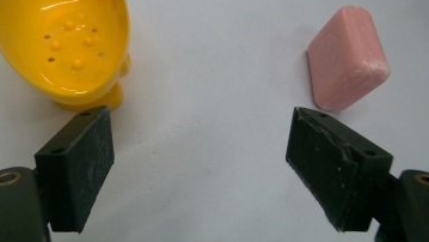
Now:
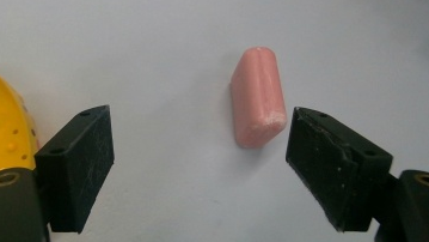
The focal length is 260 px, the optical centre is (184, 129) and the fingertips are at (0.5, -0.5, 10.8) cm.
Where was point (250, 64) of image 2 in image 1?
[346, 18]
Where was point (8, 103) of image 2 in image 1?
[95, 0]
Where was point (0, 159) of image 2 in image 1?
[75, 50]
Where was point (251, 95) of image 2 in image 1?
[349, 44]
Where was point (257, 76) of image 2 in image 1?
[355, 27]
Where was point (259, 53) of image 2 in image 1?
[356, 10]
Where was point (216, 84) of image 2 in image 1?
[291, 49]
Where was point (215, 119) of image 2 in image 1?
[291, 78]
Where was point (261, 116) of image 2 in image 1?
[363, 61]
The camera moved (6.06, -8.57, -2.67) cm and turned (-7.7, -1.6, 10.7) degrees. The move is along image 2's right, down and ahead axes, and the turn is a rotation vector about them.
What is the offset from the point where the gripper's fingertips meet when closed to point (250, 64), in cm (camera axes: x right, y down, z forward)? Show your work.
In image 1: (346, 18)
Lens distortion: small
With the camera's turn undone = (346, 18) rotated by (7.7, 1.6, -10.7) degrees = (340, -61)
Shift in y = -61 - 64 = -125 px
Pixels from centre = -61 - 129 = -190 px
Depth = (focal length * move down - pixels from centre * move ahead) / shift = (260 * (-8.57) - (-190) * (-2.67)) / (-125) = (-2228.2 - 507.3) / (-125) = -2735.5 / (-125) = 21.9 cm
Right of the camera = (x - centre x) * depth / focal length = (250 - 184) * 21.9 / 260 = 5.6 cm
Down from the camera = (y - centre y) * depth / focal length = (64 - 129) * 21.9 / 260 = -5.5 cm
From the fingertips = (right, down, depth) - fingertips = (5.6, -5.5, 21.9) - (0.5, -0.5, 10.8) = (5.1, -5.0, 11.1) cm
Between the fingers? no
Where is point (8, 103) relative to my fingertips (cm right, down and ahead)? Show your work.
In image 1: (95, 0)
Lens distortion: small
With the camera's turn undone = (95, 0) rotated by (7.7, 1.6, -10.7) degrees = (69, -25)
Shift in y = -25 - 103 = -128 px
Pixels from centre = -25 - 129 = -154 px
Depth = (focal length * move down - pixels from centre * move ahead) / shift = (260 * (-8.57) - (-154) * (-2.67)) / (-128) = (-2228.2 - 411.18) / (-128) = -2639.38 / (-128) = 20.6 cm
Right of the camera = (x - centre x) * depth / focal length = (8 - 184) * 20.6 / 260 = -13.9 cm
Down from the camera = (y - centre y) * depth / focal length = (103 - 129) * 20.6 / 260 = -2.1 cm
From the fingertips = (right, down, depth) - fingertips = (-13.9, -2.1, 20.6) - (0.5, -0.5, 10.8) = (-14.4, -1.6, 9.8) cm
Between the fingers? no
